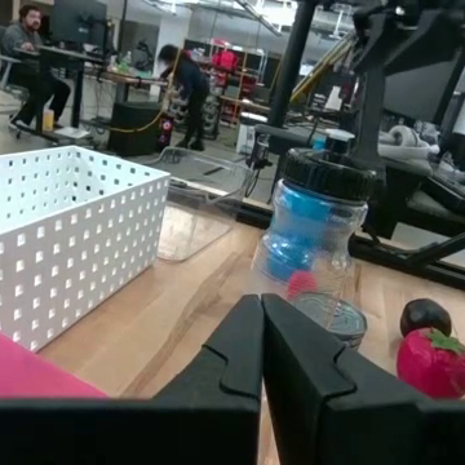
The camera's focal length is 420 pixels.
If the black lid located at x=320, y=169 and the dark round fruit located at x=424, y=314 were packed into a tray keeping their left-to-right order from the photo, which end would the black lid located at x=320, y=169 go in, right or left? left
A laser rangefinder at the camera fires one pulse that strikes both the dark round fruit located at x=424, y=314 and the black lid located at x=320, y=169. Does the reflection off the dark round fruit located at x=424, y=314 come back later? yes
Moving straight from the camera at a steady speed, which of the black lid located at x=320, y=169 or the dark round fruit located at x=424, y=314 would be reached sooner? the black lid
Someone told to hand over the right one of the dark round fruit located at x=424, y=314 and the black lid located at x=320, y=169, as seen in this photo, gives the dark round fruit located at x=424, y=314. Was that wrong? no
